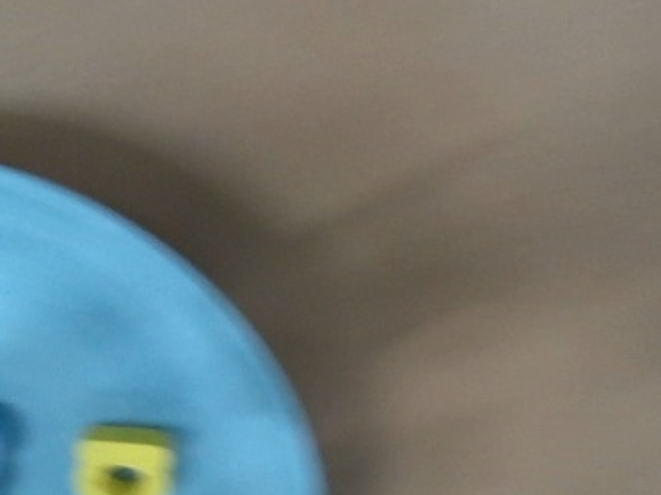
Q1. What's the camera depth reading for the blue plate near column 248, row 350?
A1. 18.1 centimeters

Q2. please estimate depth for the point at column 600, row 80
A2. 18.5 centimeters

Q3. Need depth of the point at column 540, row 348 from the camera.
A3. 20.6 centimeters

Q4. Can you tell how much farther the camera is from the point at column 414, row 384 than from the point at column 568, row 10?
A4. 2.9 centimeters

